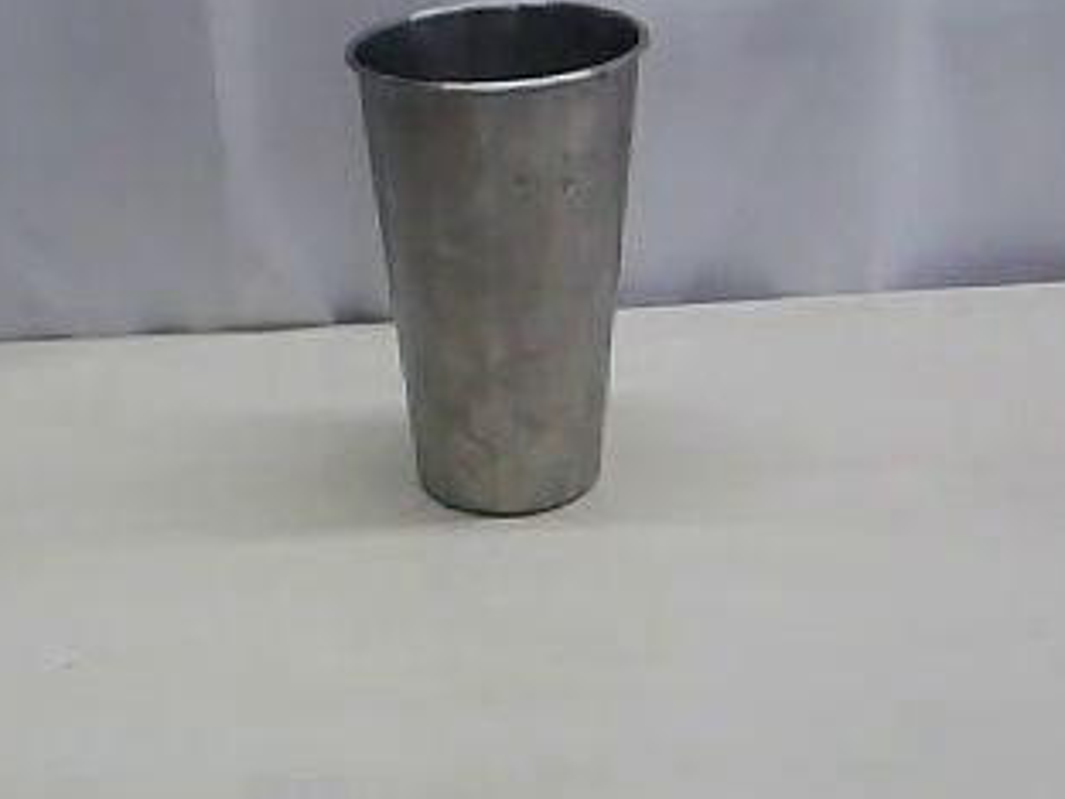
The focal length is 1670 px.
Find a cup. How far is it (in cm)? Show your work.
Position in the image: (496, 250)
Endpoints: (496, 5), (496, 513)
Size in pixels = 513 − 5 = 508 px
Actual size ≈ 16.6 cm
Depth = focal length × actual size / size in pixels = 1670 × 16.6 / 508 = 54.6 cm
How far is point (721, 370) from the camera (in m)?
0.636
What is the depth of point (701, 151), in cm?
66.1
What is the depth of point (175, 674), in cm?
49.4
